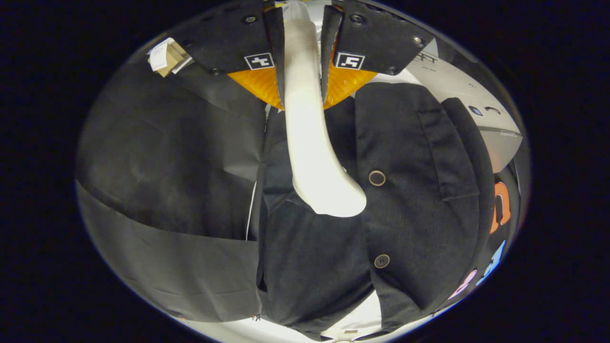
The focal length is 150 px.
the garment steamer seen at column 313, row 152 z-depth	4.5 inches.
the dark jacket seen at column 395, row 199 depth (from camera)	6.4 inches.
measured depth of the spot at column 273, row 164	10.8 inches.
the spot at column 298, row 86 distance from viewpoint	3.7 inches.
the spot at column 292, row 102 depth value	4.0 inches.
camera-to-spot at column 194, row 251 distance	15.1 inches.
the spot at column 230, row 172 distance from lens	29.4 inches.
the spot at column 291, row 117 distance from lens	4.3 inches.
